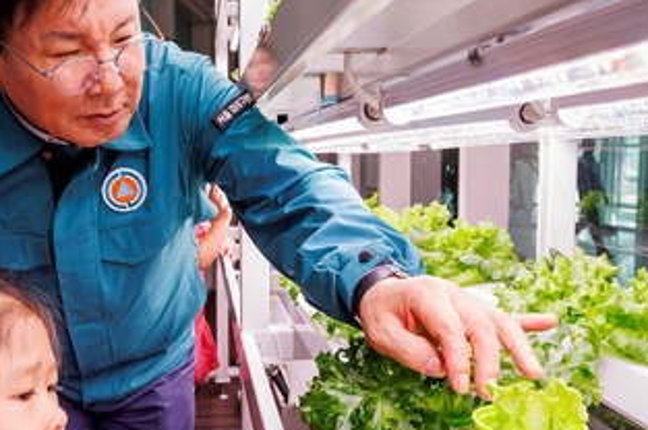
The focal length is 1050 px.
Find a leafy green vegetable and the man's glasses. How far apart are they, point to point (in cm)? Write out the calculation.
Leafy green vegetable: at (419, 397), depth ≈ 88.0 cm
Man's glasses: at (92, 67), depth ≈ 93.9 cm
Gap across the image ≈ 40.9 cm
Depth gap = 93.9 − 88.0 = 5.9 cm
Total distance = √(gap across the image² + depth gap²) = √(40.9² + 5.9²) = 41.3 cm
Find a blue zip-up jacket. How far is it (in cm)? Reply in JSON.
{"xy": [150, 216], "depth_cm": 114.6}
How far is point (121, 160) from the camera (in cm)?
112.8
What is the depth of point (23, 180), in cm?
111.8
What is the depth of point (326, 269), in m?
0.921
